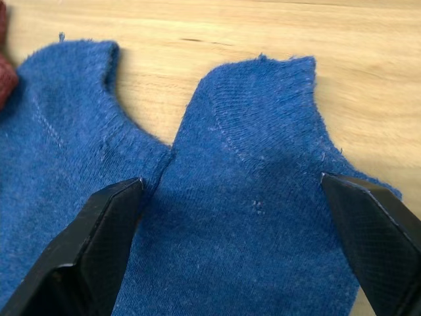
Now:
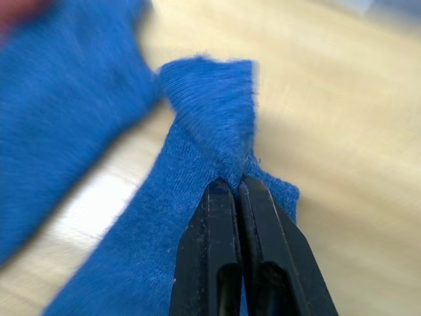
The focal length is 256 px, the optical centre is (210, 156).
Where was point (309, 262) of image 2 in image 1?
on the gripper
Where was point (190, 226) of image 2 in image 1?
on the gripper
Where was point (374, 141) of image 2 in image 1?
out of view
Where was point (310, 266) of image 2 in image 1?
on the gripper
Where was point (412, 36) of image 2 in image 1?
out of view
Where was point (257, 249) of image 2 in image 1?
on the gripper
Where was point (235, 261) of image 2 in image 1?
on the gripper
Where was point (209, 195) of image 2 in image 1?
on the gripper
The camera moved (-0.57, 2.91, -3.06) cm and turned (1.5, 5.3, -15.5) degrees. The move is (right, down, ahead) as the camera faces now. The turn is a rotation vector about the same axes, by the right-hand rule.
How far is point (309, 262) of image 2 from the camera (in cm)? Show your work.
Match in image 1: it moves with the camera, so can't triangulate
Depth: about 6.1 cm
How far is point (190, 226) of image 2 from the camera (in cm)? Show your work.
Match in image 1: it moves with the camera, so can't triangulate
Depth: about 7.2 cm
